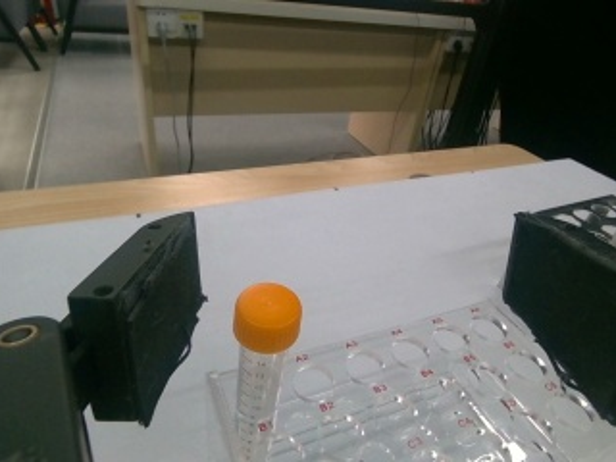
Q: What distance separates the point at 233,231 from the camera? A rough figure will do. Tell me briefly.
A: About 36 centimetres.
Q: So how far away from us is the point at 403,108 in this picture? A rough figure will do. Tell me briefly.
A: It's roughly 179 centimetres from the lens.
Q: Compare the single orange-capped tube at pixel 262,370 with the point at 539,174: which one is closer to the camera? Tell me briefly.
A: The single orange-capped tube at pixel 262,370 is closer.
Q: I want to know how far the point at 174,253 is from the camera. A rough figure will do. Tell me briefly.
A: It's 9 centimetres away.
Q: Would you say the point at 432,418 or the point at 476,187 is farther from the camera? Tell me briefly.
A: The point at 476,187 is more distant.
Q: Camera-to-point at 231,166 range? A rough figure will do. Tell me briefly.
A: It's about 194 centimetres away.
